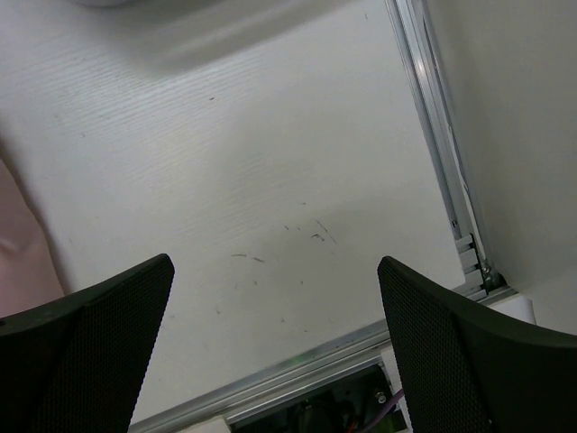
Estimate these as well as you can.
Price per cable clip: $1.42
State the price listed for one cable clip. $1.42 per clip
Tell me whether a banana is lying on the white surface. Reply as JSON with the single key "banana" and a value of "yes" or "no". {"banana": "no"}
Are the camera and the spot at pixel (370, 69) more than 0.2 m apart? Yes.
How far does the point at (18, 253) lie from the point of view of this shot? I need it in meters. The point at (18, 253) sits about 0.320 m away.
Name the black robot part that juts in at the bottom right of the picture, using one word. Finger
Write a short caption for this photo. Gripper above a scuffed white surface
